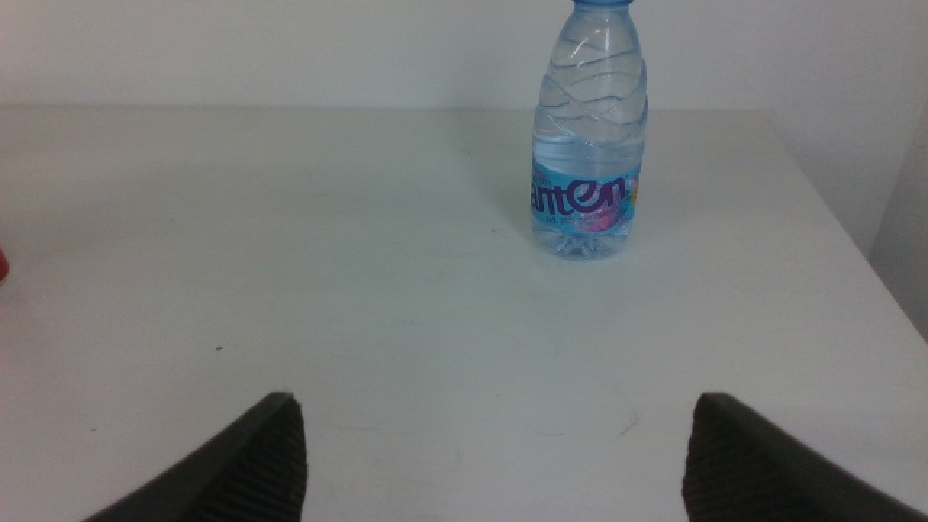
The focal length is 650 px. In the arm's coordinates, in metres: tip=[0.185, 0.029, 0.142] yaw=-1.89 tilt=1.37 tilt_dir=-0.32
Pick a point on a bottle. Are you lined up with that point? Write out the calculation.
Bottle: pixel (590, 113)
Going straight down, the gripper lands: below the picture
Offset right in the picture ~ 0.060 m
Offset up in the picture ~ 0.259 m
Picture right, in the arm's axes = (cos(yaw), sin(yaw)) = (cos(-1.89), sin(-1.89)) = (-0.314, -0.949)
Picture up, in the arm's axes = (-sin(yaw), cos(yaw)) = (0.949, -0.314)
Move = offset right * picture right + offset up * picture up = 0.060 * (-0.314, -0.949) + 0.259 * (0.949, -0.314) = (0.227, -0.138) m
Goal = tip + move = (0.185, 0.029) + (0.227, -0.138) = (0.412, -0.109) m
Length of the move = sqrt(0.227**2 + (-0.138)**2) = 0.266 m
Lined up (within 0.02 m)? 0.266 >= 0.02, so no
